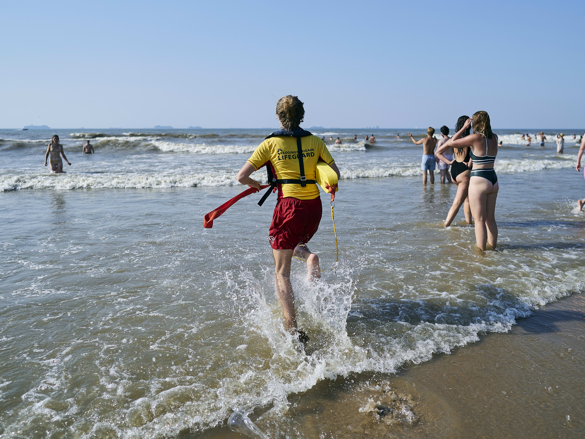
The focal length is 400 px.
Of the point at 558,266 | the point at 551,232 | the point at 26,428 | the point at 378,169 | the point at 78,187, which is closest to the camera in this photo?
the point at 26,428

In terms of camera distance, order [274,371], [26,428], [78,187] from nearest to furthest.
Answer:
[26,428] < [274,371] < [78,187]

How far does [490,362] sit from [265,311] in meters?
2.06

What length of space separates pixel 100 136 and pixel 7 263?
140ft

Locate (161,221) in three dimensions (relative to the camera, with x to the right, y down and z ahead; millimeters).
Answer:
(-2638, 50, 8143)

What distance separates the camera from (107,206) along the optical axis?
32.3ft

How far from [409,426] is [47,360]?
2.81 meters

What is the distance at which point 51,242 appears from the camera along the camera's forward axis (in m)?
6.54

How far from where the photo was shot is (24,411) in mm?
2672

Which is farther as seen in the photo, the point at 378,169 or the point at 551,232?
the point at 378,169

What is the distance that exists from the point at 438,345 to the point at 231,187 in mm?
11100

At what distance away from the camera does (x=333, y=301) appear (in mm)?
4087

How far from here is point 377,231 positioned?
741cm

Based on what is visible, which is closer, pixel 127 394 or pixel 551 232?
pixel 127 394

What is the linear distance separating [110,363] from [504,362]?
3159 millimetres

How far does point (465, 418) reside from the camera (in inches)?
104

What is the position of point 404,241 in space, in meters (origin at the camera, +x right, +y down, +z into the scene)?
(1.87, 0.37, 6.75)

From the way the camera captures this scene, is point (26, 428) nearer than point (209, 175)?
Yes

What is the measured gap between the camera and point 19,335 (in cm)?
364

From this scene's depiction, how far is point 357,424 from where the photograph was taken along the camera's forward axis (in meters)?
2.56

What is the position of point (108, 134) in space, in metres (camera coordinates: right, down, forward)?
(-24.98, -11.54, 54.79)

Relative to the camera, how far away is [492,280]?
16.3ft

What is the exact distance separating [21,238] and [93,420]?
5.37 m
